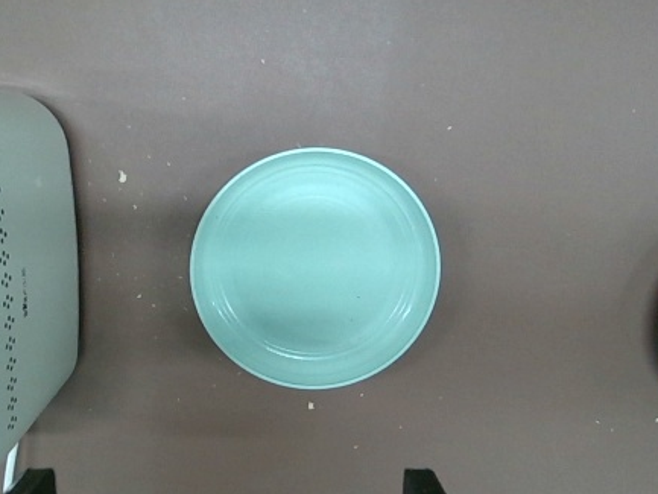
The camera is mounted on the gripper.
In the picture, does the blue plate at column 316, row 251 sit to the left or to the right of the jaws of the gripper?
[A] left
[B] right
B
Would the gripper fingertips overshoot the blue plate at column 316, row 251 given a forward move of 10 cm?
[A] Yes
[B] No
B
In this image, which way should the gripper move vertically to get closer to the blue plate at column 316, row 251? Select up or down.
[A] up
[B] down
A
